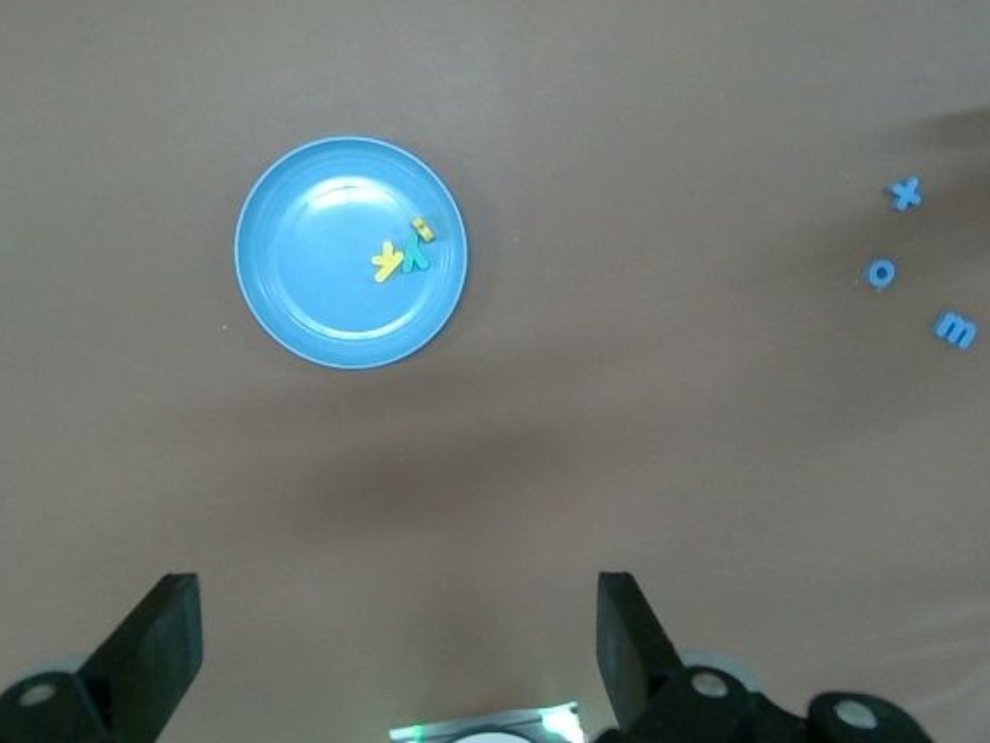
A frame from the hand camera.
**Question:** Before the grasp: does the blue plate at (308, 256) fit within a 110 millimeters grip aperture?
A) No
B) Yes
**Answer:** A)

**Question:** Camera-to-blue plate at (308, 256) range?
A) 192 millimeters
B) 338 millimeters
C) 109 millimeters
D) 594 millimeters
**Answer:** D)

